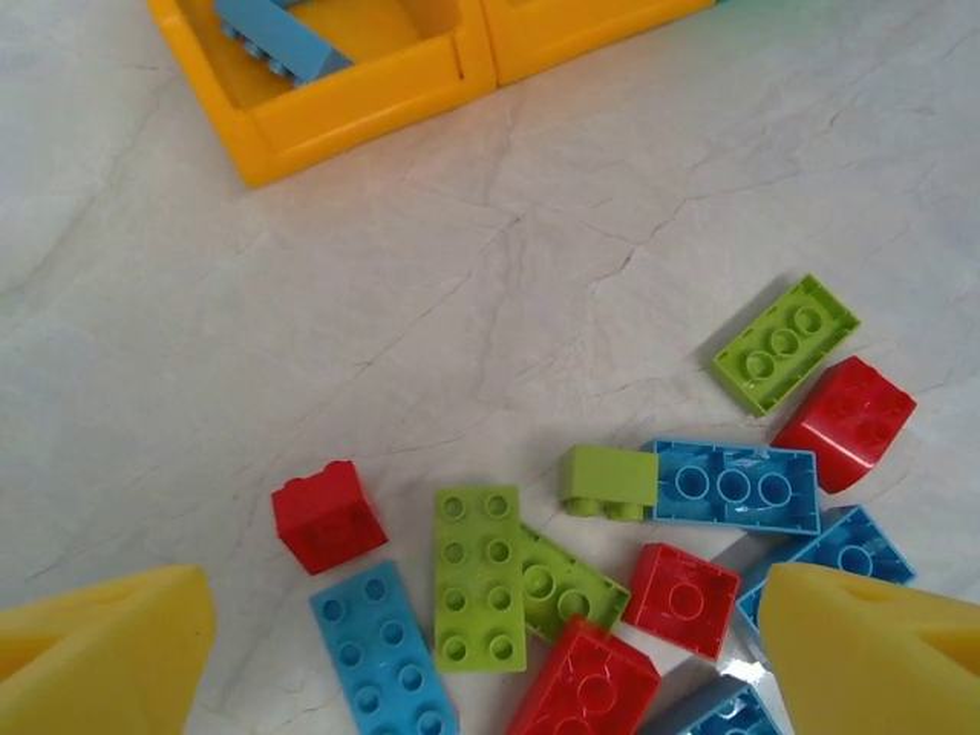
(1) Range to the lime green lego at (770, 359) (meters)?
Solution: 0.254 meters
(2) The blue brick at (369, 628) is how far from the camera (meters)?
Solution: 0.211 meters
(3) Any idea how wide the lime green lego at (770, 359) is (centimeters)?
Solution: 3.2 centimeters
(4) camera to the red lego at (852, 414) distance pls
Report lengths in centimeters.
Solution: 24.0 centimeters
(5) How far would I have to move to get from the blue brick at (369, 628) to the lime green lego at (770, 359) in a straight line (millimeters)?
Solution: 193 millimeters
